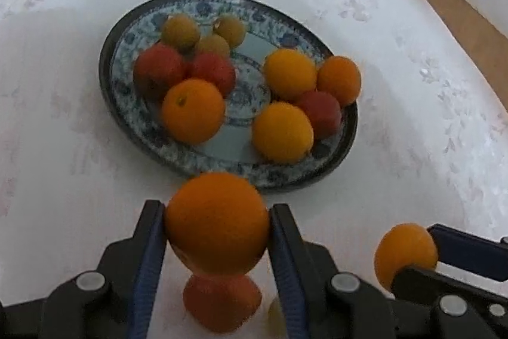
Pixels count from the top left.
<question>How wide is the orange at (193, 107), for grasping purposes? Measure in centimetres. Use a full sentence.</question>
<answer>The real width of the orange at (193, 107) is roughly 3.5 centimetres.</answer>
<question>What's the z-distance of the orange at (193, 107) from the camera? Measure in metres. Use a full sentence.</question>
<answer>Looking through the camera, the orange at (193, 107) is about 0.192 metres away.</answer>
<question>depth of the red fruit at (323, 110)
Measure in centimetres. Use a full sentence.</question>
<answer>From the lens, the red fruit at (323, 110) is about 21.6 centimetres away.</answer>
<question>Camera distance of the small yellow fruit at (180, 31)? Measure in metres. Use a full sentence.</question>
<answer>In this image, the depth of the small yellow fruit at (180, 31) is roughly 0.240 metres.</answer>
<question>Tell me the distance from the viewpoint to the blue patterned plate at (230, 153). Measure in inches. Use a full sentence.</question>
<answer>Relative to the camera, the blue patterned plate at (230, 153) sits at a depth of 8.4 inches.</answer>
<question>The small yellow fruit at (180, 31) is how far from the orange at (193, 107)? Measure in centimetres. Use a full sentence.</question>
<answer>The straight-line distance between the orange at (193, 107) and the small yellow fruit at (180, 31) is 7.2 centimetres.</answer>
